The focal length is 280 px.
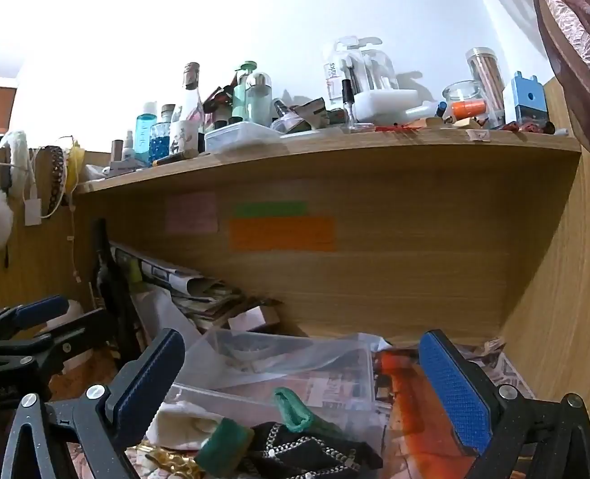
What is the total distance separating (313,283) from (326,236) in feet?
0.302

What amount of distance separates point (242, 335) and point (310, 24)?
0.624 metres

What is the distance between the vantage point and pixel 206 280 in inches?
21.05

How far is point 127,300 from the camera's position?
0.410m

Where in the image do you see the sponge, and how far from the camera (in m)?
(223, 446), 0.203 m

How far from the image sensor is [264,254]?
1.752ft

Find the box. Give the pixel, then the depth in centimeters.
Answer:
(291, 371), 43.2 centimeters

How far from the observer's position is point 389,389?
369 mm

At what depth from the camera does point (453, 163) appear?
0.330 metres

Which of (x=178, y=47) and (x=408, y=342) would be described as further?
(x=178, y=47)

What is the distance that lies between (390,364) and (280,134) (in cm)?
41.5

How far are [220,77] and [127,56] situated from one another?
43.5 cm

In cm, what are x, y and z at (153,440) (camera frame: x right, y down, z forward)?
(-15.1, 20.7, 20.6)

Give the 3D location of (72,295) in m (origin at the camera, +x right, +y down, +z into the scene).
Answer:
(-0.437, 0.101, 0.408)

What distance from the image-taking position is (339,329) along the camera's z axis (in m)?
0.502

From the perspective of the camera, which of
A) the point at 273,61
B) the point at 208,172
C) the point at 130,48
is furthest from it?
the point at 130,48

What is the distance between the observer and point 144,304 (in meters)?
0.430

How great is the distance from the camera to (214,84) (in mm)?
537

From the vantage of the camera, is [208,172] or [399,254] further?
[399,254]
